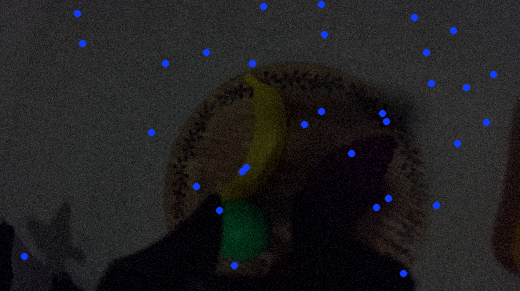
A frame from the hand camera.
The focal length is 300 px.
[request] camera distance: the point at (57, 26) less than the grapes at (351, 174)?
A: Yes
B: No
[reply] B
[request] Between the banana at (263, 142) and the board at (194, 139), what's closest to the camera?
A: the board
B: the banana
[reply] B
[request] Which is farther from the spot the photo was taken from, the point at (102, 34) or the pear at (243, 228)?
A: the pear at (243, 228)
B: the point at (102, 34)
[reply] B
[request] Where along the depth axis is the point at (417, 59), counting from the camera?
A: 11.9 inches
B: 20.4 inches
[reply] A
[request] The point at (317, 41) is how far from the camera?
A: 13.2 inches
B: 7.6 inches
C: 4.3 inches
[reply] A
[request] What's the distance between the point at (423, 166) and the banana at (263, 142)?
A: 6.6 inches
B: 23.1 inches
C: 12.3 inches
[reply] A
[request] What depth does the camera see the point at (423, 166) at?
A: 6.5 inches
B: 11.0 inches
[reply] B
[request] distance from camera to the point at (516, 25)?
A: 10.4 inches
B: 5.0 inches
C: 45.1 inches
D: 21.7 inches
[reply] A
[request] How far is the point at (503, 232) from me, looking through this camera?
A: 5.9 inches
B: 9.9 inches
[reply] B
